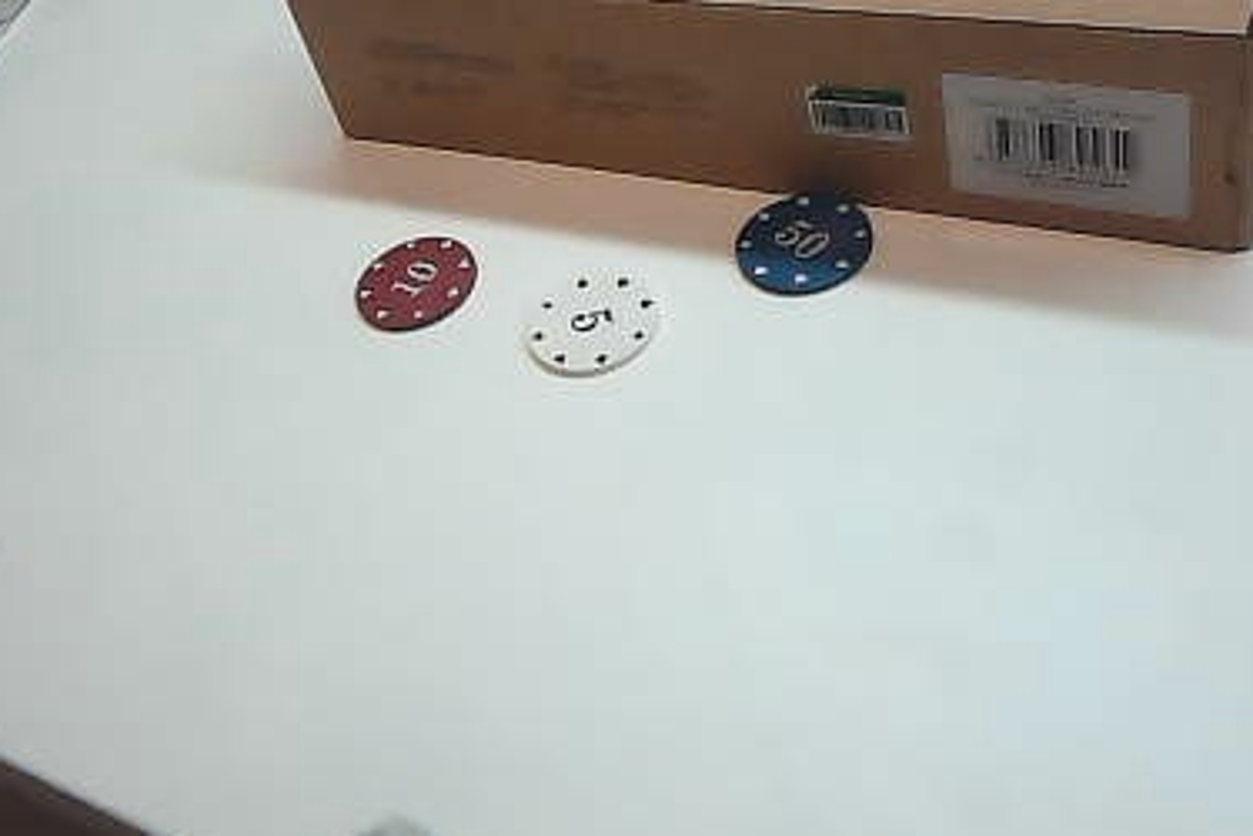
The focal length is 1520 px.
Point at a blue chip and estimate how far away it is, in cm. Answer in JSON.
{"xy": [806, 242], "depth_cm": 42.9}
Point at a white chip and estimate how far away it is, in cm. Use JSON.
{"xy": [593, 326], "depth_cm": 42.8}
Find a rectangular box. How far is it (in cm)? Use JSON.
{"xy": [1017, 51], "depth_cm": 37.6}
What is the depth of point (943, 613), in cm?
33.6
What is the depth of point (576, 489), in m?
0.390
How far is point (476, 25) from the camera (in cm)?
46.2
